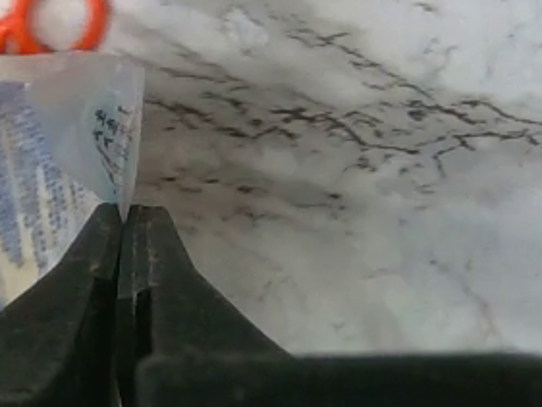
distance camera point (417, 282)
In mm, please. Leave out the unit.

185

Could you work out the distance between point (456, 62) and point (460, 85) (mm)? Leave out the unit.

5

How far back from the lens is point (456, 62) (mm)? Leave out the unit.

166

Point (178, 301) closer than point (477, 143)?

Yes

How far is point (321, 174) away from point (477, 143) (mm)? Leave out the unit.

35

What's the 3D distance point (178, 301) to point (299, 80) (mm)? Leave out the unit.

91

